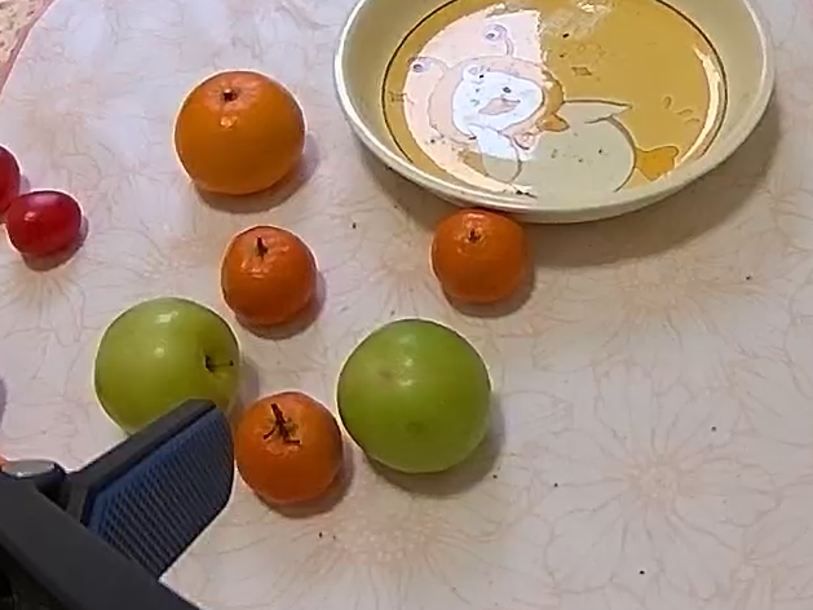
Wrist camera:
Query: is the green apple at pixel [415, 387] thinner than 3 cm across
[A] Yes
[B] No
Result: [B] No
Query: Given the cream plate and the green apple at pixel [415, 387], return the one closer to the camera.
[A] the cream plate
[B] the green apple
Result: [B] the green apple
